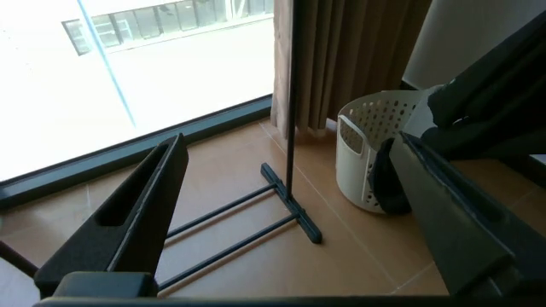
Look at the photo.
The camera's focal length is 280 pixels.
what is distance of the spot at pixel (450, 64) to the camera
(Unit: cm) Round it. 135
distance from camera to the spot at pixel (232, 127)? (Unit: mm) 1664
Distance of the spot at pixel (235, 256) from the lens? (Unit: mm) 1070
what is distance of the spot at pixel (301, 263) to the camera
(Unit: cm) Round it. 103
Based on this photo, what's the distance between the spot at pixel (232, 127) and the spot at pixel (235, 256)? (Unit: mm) 818
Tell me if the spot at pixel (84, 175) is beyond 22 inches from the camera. Yes
